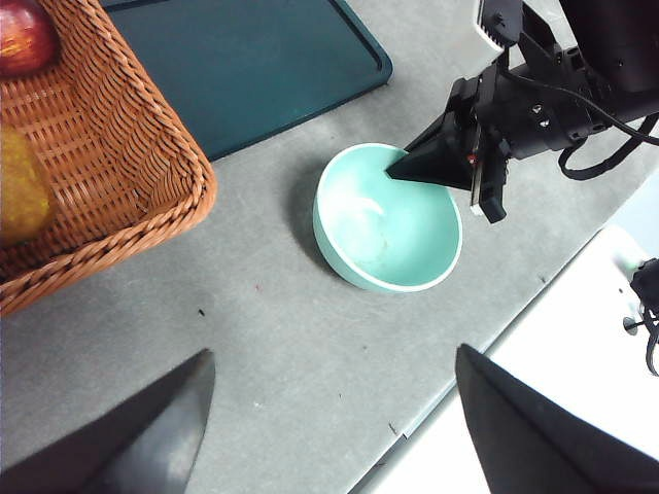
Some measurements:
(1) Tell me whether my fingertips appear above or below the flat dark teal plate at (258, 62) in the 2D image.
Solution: In the 2D image, the fingertips are below the flat dark teal plate at (258, 62).
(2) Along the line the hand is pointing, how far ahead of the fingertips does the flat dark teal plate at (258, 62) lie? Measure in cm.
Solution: Roughly 34.6 cm.
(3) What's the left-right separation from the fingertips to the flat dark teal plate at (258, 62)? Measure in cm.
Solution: Estimate: 7.1 cm left.
